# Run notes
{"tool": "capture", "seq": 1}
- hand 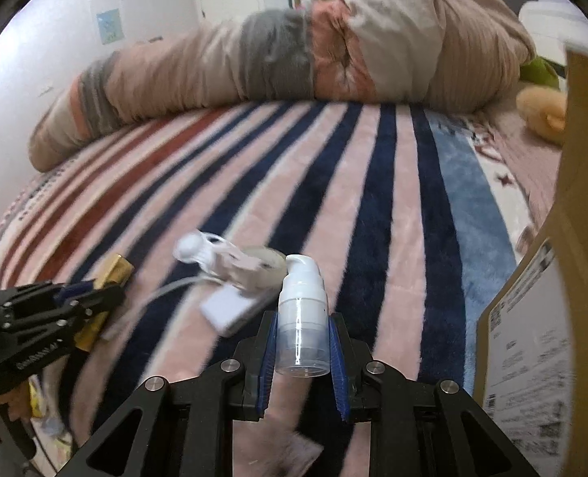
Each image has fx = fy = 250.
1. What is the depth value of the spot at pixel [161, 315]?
Around 0.165 metres
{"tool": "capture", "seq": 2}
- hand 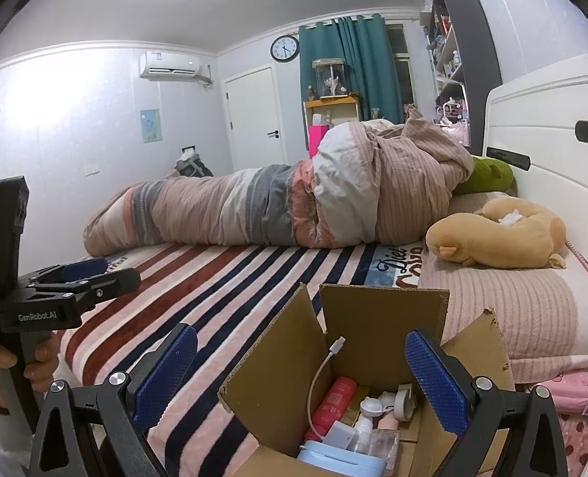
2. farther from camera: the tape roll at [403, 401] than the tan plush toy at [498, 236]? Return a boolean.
False
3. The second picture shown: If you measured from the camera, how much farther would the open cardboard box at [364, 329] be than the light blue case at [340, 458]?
Around 0.099 metres
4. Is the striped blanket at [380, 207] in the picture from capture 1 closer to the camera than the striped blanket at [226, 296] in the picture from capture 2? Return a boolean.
True
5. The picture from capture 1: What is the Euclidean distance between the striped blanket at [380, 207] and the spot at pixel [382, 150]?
Around 0.126 metres
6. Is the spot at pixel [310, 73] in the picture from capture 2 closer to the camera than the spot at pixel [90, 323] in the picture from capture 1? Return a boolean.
False
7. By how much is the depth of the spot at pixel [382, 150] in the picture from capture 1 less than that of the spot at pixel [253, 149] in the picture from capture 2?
3.164 metres
